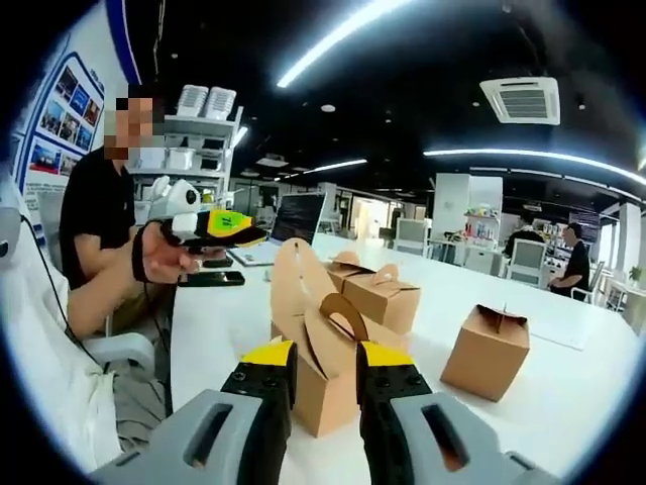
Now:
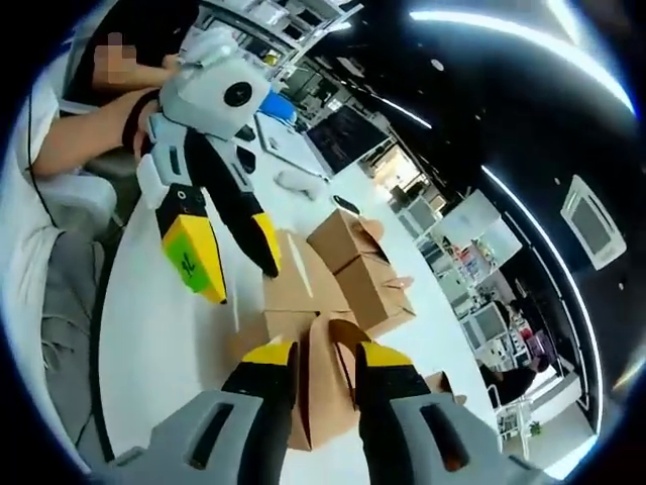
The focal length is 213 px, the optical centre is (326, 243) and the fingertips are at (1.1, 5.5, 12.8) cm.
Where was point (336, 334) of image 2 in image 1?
[330, 308]
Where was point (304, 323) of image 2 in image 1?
[305, 320]
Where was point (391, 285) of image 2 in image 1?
[380, 282]
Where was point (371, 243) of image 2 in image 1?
[352, 268]
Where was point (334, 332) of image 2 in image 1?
[327, 307]
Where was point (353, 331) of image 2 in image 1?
[348, 306]
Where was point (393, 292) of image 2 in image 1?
[385, 285]
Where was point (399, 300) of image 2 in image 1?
[392, 286]
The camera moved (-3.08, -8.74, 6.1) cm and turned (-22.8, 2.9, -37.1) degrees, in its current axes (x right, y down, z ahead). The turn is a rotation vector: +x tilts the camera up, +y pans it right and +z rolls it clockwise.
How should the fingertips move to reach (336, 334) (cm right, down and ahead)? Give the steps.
Same point in image 1: (330, 308)
Lens distortion: small
Corrected for the turn = (330, 308) rotated by (22.8, -2.9, 37.1) degrees = (307, 213)
Disparity in y = 213 − 334 = -121 px
Pixels from centre = 213 − 243 = -30 px
Depth = (focal length × move down − pixels from centre × move ahead) / disparity = (213 × (-8.74) − (-30) × 6.1) / (-121) = (-1861.62 − (-183)) / (-121) = -1678.62 / (-121) = 13.9 cm
Right of the camera ≈ 0.7 cm
Down from the camera ≈ 6.4 cm
From the fingertips = (right, down, depth) − fingertips = (0.7, 6.4, 13.9) − (1.1, 5.5, 12.8) = (-0.4, 0.9, 1.1) cm
Would the fingertips close on that exact spot? maybe
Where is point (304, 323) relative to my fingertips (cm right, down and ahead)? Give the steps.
Same point in image 1: (305, 320)
Lens distortion: small
Corrected for the turn = (305, 320) rotated by (22.8, -2.9, 37.1) degrees = (281, 208)
Disparity in y = 208 − 323 = -115 px
Pixels from centre = 208 − 243 = -35 px
Depth = (focal length × move down − pixels from centre × move ahead) / disparity = (213 × (-8.74) − (-35) × 6.1) / (-115) = (-1861.62 − (-213.5)) / (-115) = -1648.12 / (-115) = 14.3 cm
Right of the camera ≈ -1.6 cm
Down from the camera ≈ 5.7 cm
From the fingertips = (right, down, depth) − fingertips = (-1.6, 5.7, 14.3) − (1.1, 5.5, 12.8) = (-2.7, 0.2, 1.5) cm
Would the fingertips close on that exact spot? no
